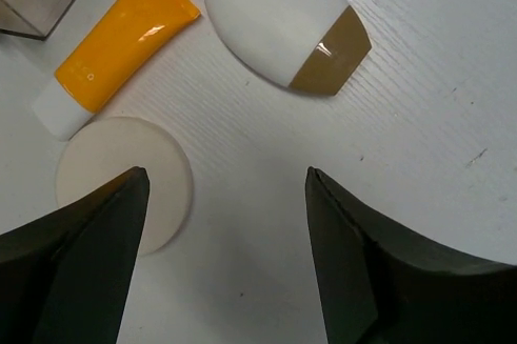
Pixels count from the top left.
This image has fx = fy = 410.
The white cap at (x=57, y=109) remains still. In the picture, must the orange white-capped tube at (x=153, y=11) travel down or up to get to it? down
From the camera's view, compared with the orange white-capped tube at (x=153, y=11), is the white cap at (x=57, y=109) right or left? left
Does the white cap at (x=57, y=109) have a width below 0.73 inches? no
